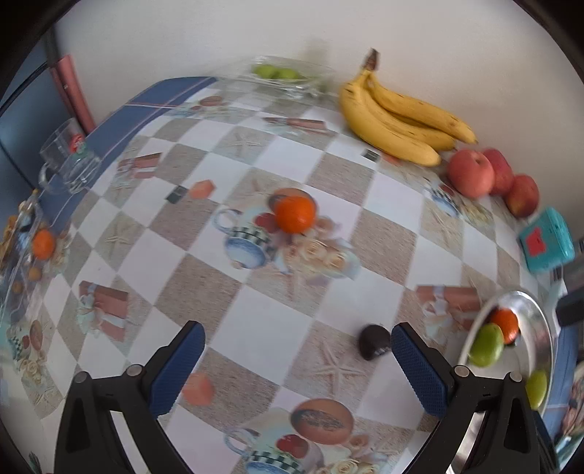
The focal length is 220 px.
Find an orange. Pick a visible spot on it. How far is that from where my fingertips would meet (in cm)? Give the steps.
Where the fingertips would meet: pixel (295, 315), depth ≈ 13.1 cm
Orange: pixel (295, 211), depth ≈ 18.7 cm
Ahead = object depth - fingertip depth = 18.7 - 13.1 = 5.6 cm
Right of the fingertips ≈ 0.0 cm
Down from the fingertips ≈ -7.3 cm
Total distance = √(ahead² + right² + down²) = √(5.6² + 0.0² + (-7.3)²) = 9.2 cm
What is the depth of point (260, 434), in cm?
13.6
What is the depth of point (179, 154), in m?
0.253
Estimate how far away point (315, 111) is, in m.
0.308
